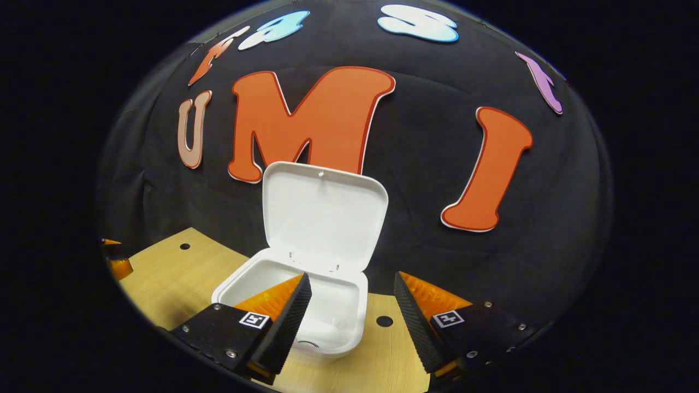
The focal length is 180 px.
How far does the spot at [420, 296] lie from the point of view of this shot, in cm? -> Roughly 9.6cm.
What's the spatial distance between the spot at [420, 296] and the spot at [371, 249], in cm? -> They're about 16.9cm apart.
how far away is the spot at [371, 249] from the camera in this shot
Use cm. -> Estimated at 26.3cm.
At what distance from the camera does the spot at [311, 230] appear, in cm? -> About 26.5cm.
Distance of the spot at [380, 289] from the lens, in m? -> Roughly 0.483m.
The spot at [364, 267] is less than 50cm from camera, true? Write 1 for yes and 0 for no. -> 1
